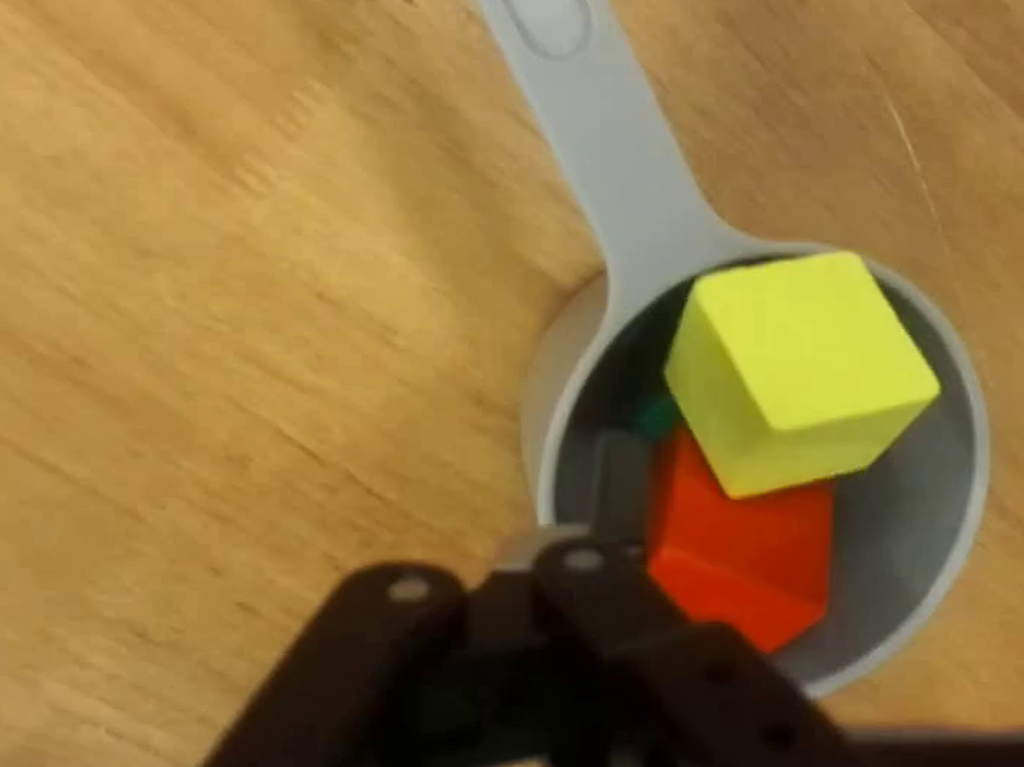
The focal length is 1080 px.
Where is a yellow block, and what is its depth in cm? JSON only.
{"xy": [801, 378], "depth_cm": 17.0}
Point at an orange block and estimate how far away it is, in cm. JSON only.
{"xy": [737, 547], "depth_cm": 18.9}
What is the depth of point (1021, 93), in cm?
25.5
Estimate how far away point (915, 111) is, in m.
0.249
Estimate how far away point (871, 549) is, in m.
0.210
